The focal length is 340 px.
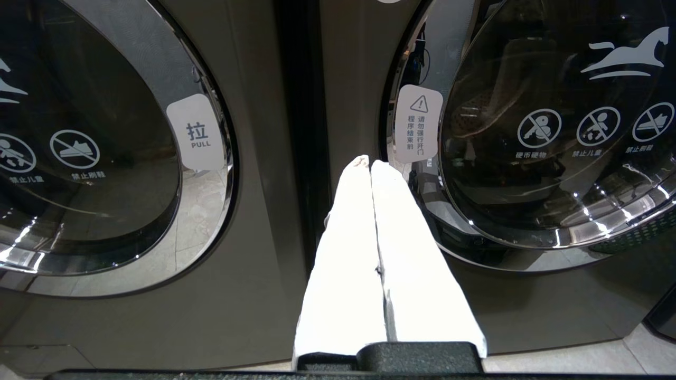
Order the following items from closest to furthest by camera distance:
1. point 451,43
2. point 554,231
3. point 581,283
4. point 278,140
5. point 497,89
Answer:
point 451,43
point 497,89
point 278,140
point 554,231
point 581,283

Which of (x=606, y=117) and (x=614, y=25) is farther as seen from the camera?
(x=606, y=117)

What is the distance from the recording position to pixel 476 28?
0.36 metres

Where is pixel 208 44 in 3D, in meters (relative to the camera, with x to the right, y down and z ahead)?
(-0.138, -0.158, 0.370)

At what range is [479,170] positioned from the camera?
0.47 metres

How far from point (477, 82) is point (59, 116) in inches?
19.39

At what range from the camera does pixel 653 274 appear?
63.5cm

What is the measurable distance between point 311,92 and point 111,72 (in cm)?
22.5

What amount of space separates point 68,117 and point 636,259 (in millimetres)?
881

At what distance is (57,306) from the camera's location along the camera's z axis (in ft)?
1.95

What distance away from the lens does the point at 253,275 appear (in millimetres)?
589

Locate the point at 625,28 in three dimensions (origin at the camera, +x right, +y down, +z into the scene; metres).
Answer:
(0.314, -0.180, 0.380)

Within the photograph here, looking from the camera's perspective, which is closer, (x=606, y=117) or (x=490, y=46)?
(x=490, y=46)

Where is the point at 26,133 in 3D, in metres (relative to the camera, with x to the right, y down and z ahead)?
(-0.376, -0.071, 0.417)

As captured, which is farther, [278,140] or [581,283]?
[581,283]

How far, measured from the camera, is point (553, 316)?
684mm

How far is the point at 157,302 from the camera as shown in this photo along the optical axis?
0.60m

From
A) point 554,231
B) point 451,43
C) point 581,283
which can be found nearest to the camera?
point 451,43

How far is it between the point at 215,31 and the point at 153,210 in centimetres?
27.4

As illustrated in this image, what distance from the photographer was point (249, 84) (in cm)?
40.6

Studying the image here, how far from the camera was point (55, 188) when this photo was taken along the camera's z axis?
1.518 ft

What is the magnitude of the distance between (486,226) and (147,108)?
1.585 ft

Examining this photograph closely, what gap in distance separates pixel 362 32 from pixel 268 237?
32.8 cm
